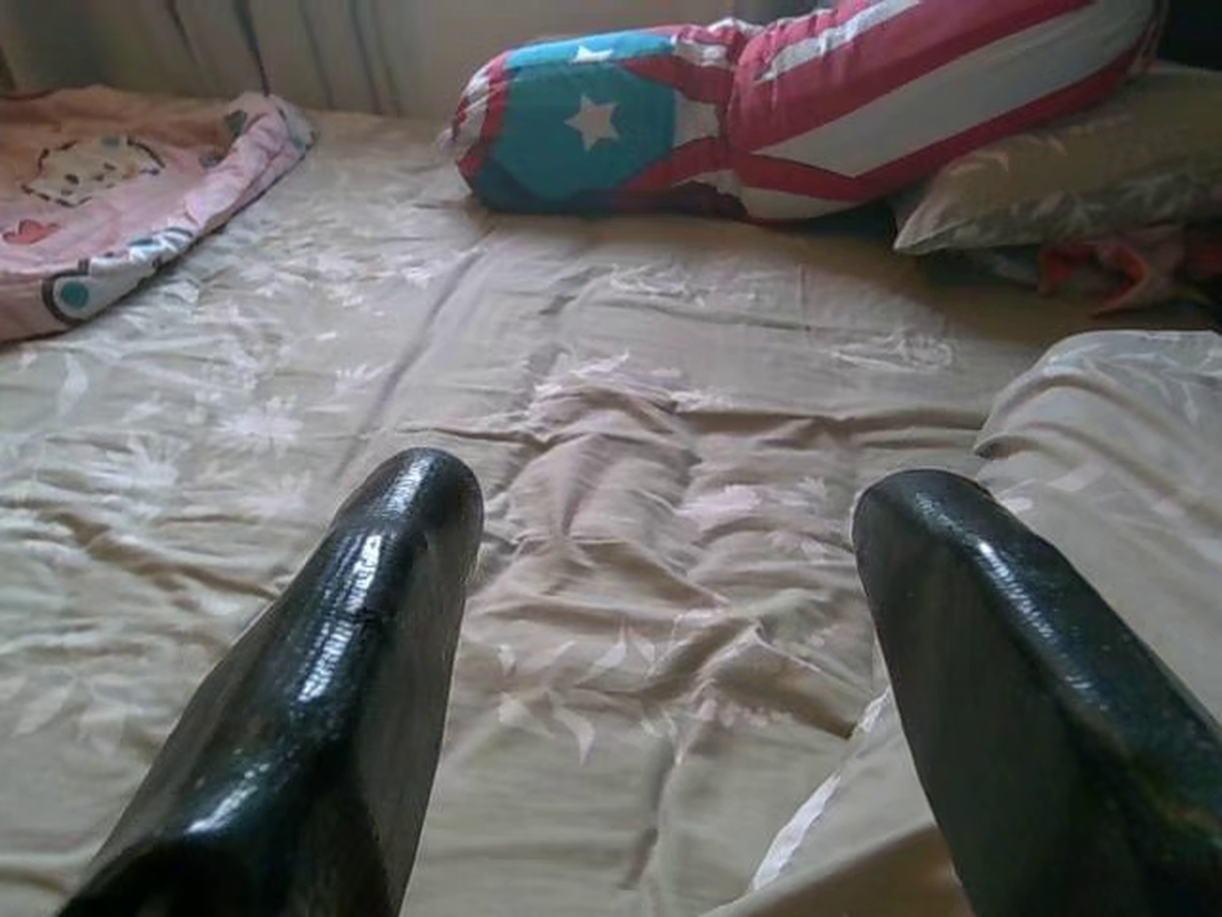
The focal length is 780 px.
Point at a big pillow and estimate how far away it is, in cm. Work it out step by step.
Pixel: (808, 115)
Edges: (456, 160), (1133, 68)
Span in the image = √((1133 − 456)² + (160 − 68)²) = 683 px
Actual span ≈ 79.8 cm
Depth = focal length × actual span ÷ span in the image = 780 × 79.8 ÷ 683 = 91.1 cm
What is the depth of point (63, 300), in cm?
81.1
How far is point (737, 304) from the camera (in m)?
0.891
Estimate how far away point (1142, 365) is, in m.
0.611
